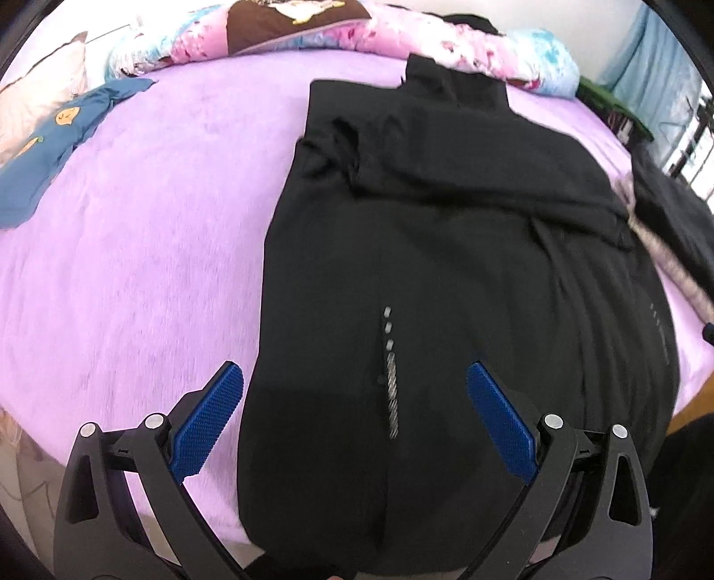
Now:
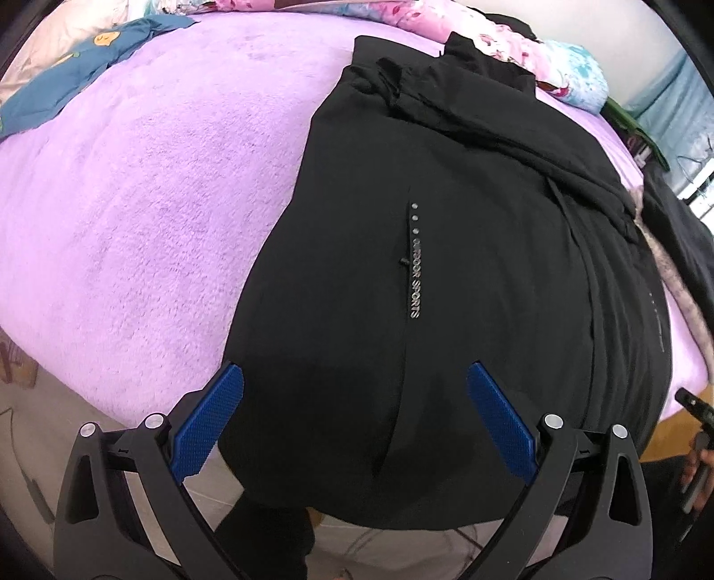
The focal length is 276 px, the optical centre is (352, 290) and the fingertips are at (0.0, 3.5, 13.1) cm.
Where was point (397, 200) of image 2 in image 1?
[368, 309]
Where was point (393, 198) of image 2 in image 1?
[363, 308]
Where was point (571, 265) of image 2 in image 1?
[560, 320]
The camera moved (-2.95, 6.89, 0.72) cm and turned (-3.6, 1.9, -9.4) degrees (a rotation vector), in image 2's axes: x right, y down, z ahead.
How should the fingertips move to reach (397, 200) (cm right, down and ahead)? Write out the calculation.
Match in image 1: (368, 309)
Lens distortion: small
Without the rotation = (368, 309) rotated by (3.6, -1.9, 9.4) degrees = (357, 293)
Parallax in y = 293 − 200 = 93 px
Pixels from centre = 293 − 290 = 3 px
Depth = (focal length × move down − pixels from centre × move ahead) ÷ parallax = (276 × 6.89 − 3 × 0.72) ÷ 93 = (1901.64 − 2.16) ÷ 93 = 1899.48 ÷ 93 = 20.4 cm
Right of the camera ≈ 3.5 cm
Down from the camera ≈ -6.9 cm
Offset = (right, down, depth) − fingertips = (3.5, -6.9, 20.4) − (0.0, 3.5, 13.1) = (3.5, -10.4, 7.3) cm
Between the fingers? no
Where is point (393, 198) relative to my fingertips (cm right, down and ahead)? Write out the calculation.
Match in image 1: (363, 308)
Lens distortion: small
Without the rotation = (363, 308) rotated by (3.6, -1.9, 9.4) degrees = (352, 292)
Parallax in y = 292 − 198 = 94 px
Pixels from centre = 292 − 290 = 2 px
Depth = (focal length × move down − pixels from centre × move ahead) ÷ parallax = (276 × 6.89 − 2 × 0.72) ÷ 94 = (1901.64 − 1.44) ÷ 94 = 1900.2 ÷ 94 = 20.2 cm
Right of the camera ≈ 3.1 cm
Down from the camera ≈ -7.0 cm
Offset = (right, down, depth) − fingertips = (3.1, -7.0, 20.2) − (0.0, 3.5, 13.1) = (3.1, -10.5, 7.1) cm
Between the fingers? no
